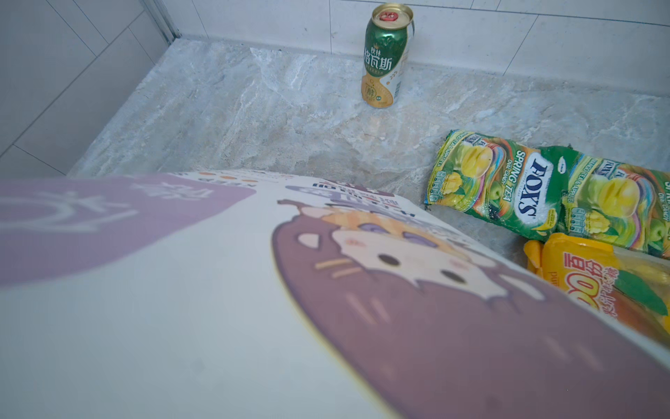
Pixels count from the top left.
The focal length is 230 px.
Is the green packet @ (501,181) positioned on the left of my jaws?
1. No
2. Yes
1
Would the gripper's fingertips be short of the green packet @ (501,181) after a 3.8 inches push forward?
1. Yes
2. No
1
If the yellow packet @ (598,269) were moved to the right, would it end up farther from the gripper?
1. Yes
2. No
1
